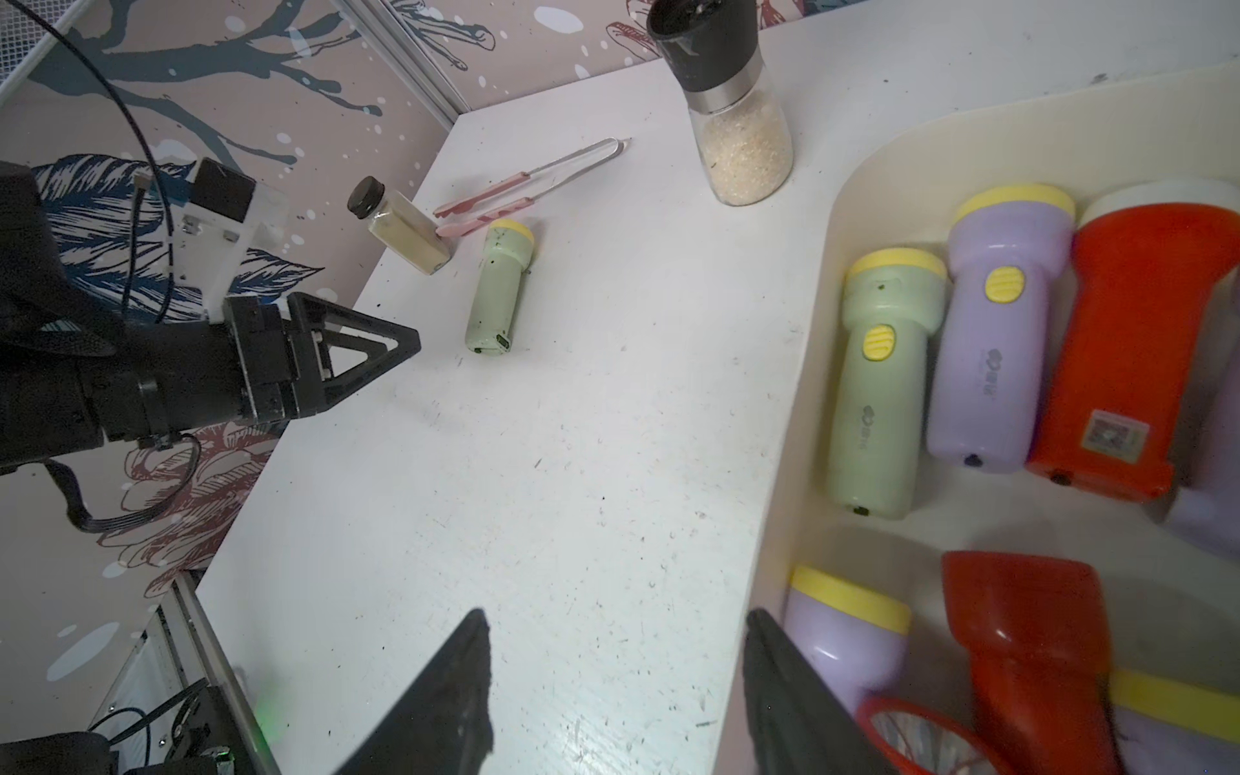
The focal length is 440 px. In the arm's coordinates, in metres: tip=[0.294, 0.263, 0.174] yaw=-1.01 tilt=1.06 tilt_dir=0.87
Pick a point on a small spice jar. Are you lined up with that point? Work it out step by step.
Small spice jar: pixel (704, 33)
Going straight down, the gripper lands at: (769, 643)
Gap right in the picture ≈ 0.034 m, after correcting for the viewing angle (in raw pixels, the point is left of the landing spot)
Gap up in the picture ≈ 0.263 m
Picture right, in the arm's axes = (cos(yaw), sin(yaw)) = (cos(-1.01), sin(-1.01)) = (0.532, -0.847)
Picture up, in the arm's axes = (-sin(yaw), cos(yaw)) = (0.847, 0.532)
Move = gap right · picture right + gap up · picture up = 0.034 · (0.532, -0.847) + 0.263 · (0.847, 0.532) = (0.241, 0.111) m
Goal = tip + move = (0.294, 0.263) + (0.241, 0.111) = (0.535, 0.374) m
Distance to move = √(0.241² + 0.111²) = 0.265 m
Lined up (within 0.02 m)? 0.265 ≥ 0.02, so no
